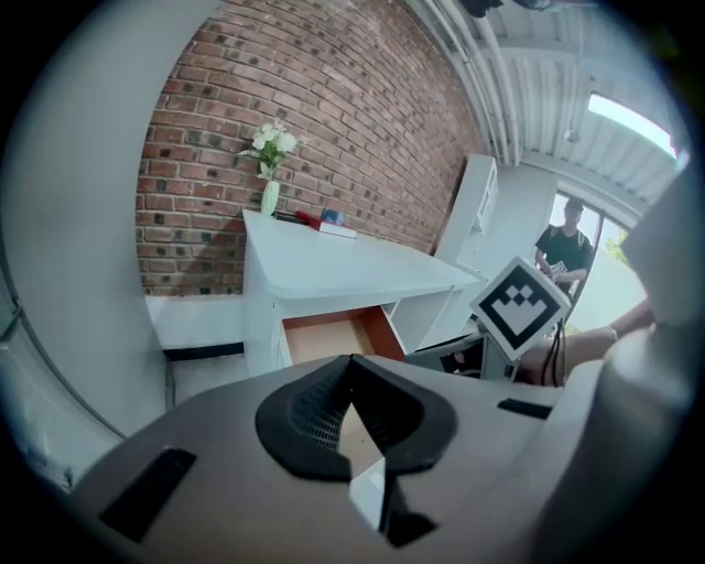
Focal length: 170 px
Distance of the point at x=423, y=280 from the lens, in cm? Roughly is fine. ~38 centimeters.
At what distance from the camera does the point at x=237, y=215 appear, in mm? ~541 millimeters.
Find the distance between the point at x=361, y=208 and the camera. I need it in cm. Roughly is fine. ~88 centimeters.
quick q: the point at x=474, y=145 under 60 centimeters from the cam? No.
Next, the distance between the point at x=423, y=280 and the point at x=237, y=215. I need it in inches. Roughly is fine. ~27 inches.
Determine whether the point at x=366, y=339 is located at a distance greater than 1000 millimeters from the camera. No.
